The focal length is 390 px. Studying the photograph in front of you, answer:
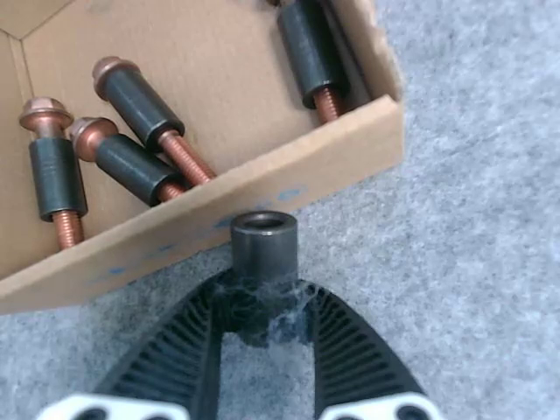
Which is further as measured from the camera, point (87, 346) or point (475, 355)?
point (87, 346)

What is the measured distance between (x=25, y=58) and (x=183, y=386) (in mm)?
202

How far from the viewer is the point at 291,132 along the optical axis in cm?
15.2

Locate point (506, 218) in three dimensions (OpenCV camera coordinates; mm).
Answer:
(69, 2, 127)

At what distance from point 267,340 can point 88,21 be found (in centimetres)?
17.9

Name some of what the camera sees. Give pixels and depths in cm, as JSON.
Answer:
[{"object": "sleeve", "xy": [263, 245], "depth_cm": 10.5}]

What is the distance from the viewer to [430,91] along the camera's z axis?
0.140 m

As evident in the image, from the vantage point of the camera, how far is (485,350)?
0.408ft

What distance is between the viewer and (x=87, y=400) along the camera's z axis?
7.3 centimetres

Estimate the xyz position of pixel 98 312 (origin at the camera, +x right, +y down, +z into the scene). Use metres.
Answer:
(-0.084, 0.044, 0.172)

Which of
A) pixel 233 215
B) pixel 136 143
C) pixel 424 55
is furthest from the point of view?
pixel 136 143

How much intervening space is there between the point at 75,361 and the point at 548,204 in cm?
19.3

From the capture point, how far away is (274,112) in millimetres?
155

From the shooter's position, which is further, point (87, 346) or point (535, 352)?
point (87, 346)

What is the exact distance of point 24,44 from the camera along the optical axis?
20.5cm

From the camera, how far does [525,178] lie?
127 millimetres

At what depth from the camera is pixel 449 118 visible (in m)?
0.137

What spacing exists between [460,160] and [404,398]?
85mm
